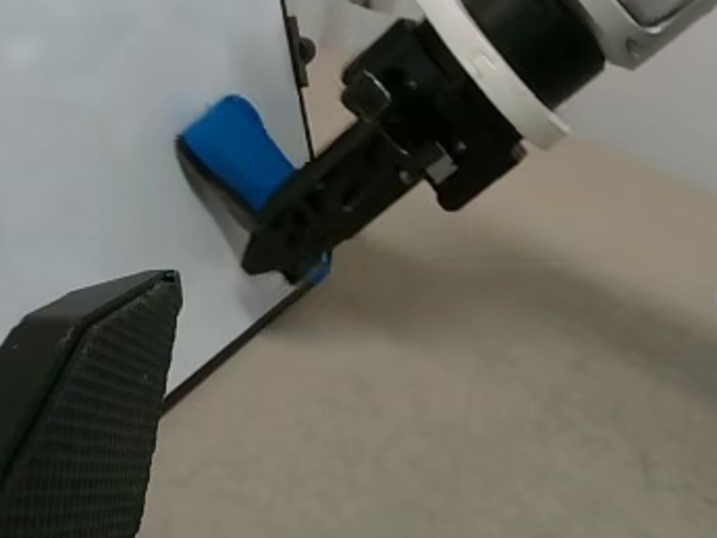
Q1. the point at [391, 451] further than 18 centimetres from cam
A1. yes

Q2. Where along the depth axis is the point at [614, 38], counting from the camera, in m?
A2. approx. 0.241 metres

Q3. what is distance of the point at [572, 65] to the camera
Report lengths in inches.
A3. approx. 9.8 inches

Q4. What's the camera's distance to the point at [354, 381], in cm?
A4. approx. 30.2 centimetres

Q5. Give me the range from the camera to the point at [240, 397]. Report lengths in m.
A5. approx. 0.279 metres

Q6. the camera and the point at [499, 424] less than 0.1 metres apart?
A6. no

